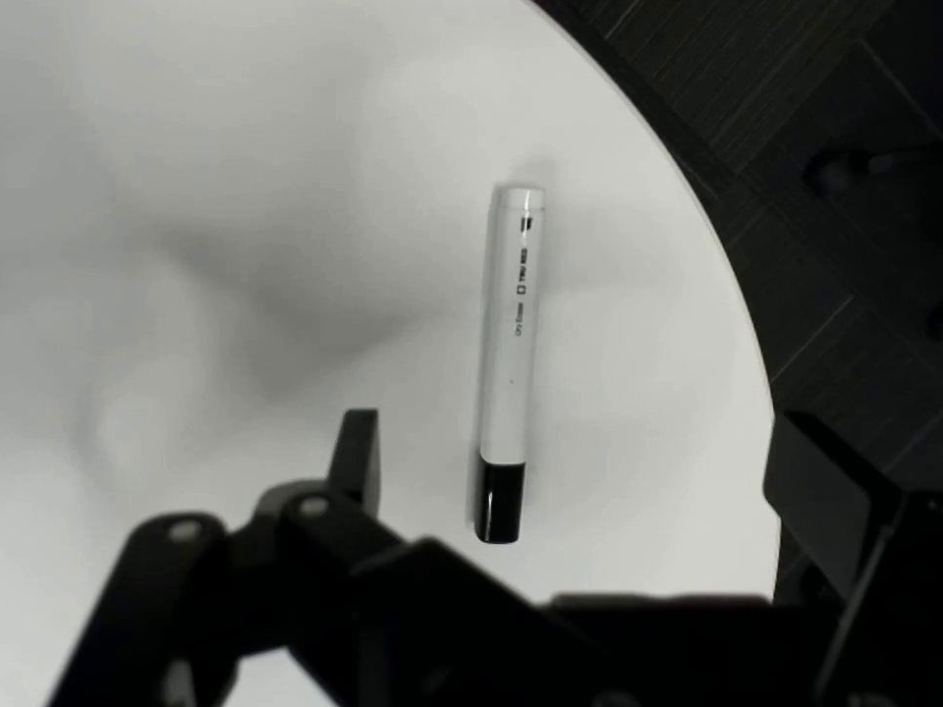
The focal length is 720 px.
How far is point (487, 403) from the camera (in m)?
0.273
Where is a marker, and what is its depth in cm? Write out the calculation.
Pixel: (520, 217)
Edge pixels: (494, 542), (519, 188)
Span in pixels = √((519 - 494)² + (542 - 188)²) = 355 px
Actual span ≈ 13.4 cm
Depth = focal length · actual span / span in pixels = 720 · 13.4 / 355 = 27.2 cm
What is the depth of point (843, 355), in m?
1.164
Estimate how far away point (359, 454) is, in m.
0.135
